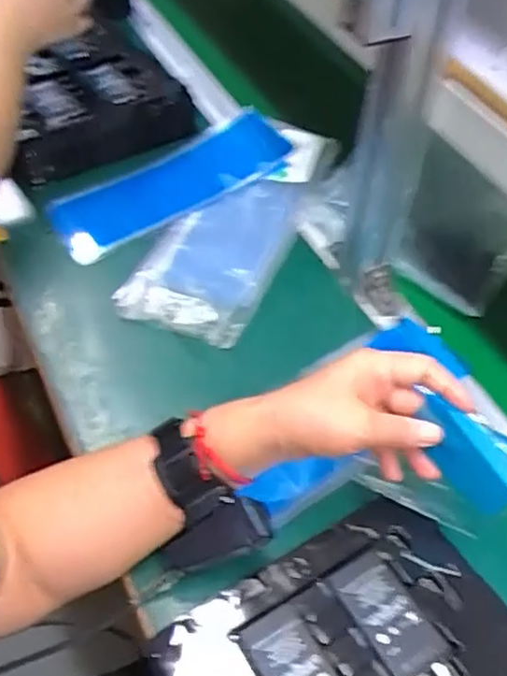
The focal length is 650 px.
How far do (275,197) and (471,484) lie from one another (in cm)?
39.6

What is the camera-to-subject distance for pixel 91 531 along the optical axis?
43.2 centimetres

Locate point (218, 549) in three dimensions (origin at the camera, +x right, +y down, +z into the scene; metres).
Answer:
(-0.023, 0.138, 0.423)

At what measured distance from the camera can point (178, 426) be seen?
0.430 metres

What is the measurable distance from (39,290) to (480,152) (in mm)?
457

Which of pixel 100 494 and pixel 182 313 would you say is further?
pixel 182 313

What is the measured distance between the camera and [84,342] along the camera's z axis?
2.392 ft

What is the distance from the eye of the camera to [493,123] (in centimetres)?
45.9

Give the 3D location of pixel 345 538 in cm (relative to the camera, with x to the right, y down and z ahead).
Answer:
(6.6, 14.5, 46.8)

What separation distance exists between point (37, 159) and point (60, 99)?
8.4 centimetres

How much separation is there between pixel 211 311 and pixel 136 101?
0.306m

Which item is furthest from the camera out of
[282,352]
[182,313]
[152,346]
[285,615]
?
[152,346]

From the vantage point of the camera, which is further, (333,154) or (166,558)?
(333,154)

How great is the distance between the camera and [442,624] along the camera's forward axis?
42.8cm

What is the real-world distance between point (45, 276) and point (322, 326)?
0.294 m

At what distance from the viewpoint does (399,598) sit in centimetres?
43.9

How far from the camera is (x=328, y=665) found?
41.3 centimetres

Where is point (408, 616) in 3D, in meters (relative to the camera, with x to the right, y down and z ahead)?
(0.104, 0.188, 0.431)

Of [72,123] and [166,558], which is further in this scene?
[72,123]

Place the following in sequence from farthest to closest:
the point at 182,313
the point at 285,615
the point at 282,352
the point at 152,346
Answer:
the point at 152,346 > the point at 282,352 > the point at 182,313 > the point at 285,615

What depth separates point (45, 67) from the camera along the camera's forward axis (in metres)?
0.768

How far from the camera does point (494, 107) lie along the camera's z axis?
448 mm

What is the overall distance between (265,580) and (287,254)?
0.331 metres
